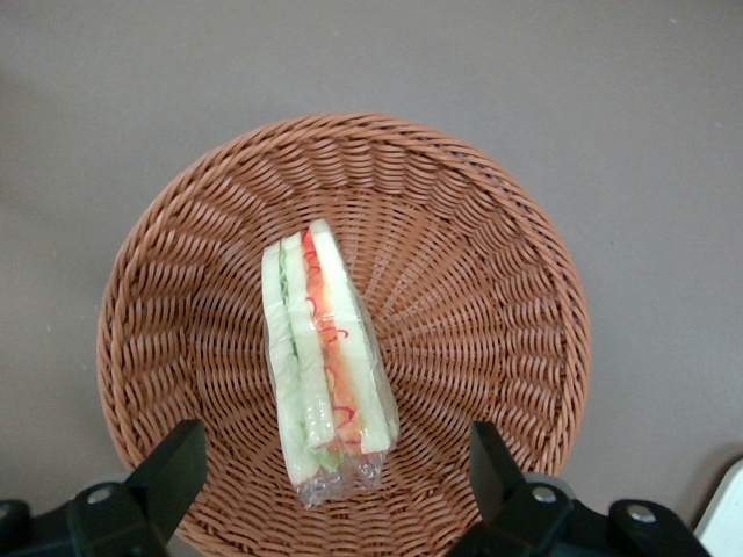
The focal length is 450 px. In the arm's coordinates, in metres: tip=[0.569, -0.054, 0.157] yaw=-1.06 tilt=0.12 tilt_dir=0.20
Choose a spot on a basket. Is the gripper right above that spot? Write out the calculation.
Basket: at (488, 290)
Going straight down, the gripper lands at: (344, 395)
Error right in the image ≈ 0.097 m
Error up in the image ≈ 0.040 m
Image right, in the arm's axes = (cos(yaw), sin(yaw)) = (cos(-1.06), sin(-1.06)) = (0.489, -0.872)
Image up, in the arm's axes = (-sin(yaw), cos(yaw)) = (0.872, 0.489)
Move = error right × image right + error up × image up = 0.097 × (0.489, -0.872) + 0.040 × (0.872, 0.489) = (0.082, -0.065) m
New position = tip + move = (0.569, -0.054) + (0.082, -0.065) = (0.651, -0.119) m
Length of the move = √(0.082² + (-0.065)²) = 0.105 m
Lined up (within 0.02 m)? 0.105 ≥ 0.02, so no
